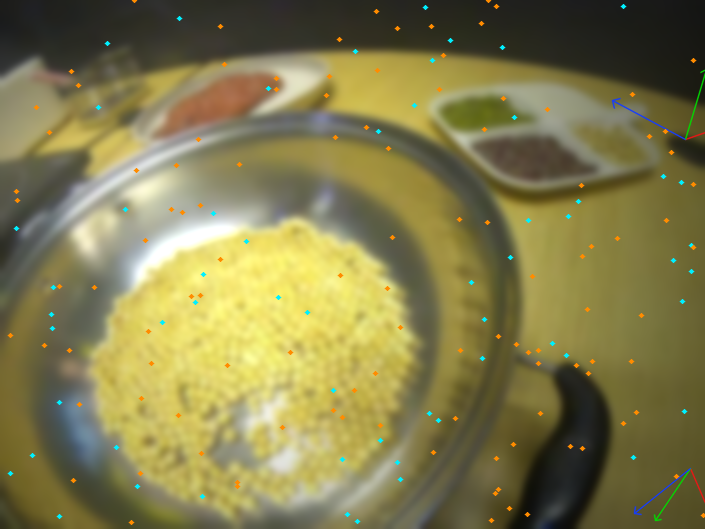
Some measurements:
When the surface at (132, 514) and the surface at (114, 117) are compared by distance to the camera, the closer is the surface at (132, 514).
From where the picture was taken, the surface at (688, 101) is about 41.8 cm away.
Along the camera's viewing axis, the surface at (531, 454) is 16.6 cm out.
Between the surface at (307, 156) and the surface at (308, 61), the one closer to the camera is the surface at (307, 156).
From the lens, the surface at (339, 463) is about 16.9 cm away.
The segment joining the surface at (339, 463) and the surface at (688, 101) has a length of 57.9 cm.
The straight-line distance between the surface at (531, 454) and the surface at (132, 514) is 18.2 cm.
